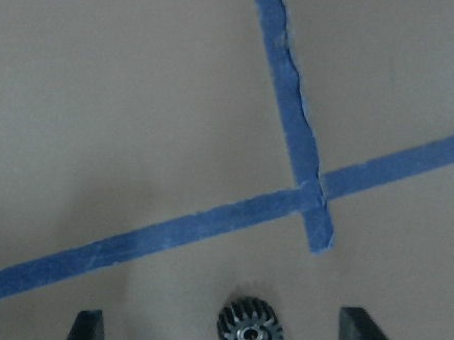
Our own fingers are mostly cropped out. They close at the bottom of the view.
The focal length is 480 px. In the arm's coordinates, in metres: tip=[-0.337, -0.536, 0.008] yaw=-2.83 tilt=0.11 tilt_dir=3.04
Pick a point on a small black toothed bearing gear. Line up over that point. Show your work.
Small black toothed bearing gear: at (249, 329)
Spot straight below the gripper: (214, 313)
Error right in the image ~ 0.011 m
Error up in the image ~ -0.005 m
Image right, in the arm's axes = (cos(yaw), sin(yaw)) = (cos(-2.83), sin(-2.83)) = (-0.952, -0.307)
Image up, in the arm's axes = (-sin(yaw), cos(yaw)) = (0.307, -0.952)
Move = error right * image right + error up * image up = 0.011 * (-0.952, -0.307) + (-0.005) * (0.307, -0.952) = (-0.012, 0.001) m
New position = tip + move = (-0.337, -0.536) + (-0.012, 0.001) = (-0.349, -0.535) m
Distance to move = sqrt((-0.012)**2 + 0.001**2) = 0.012 m
Lined up before moving (within 0.02 m)? 0.012 < 0.02, so yes
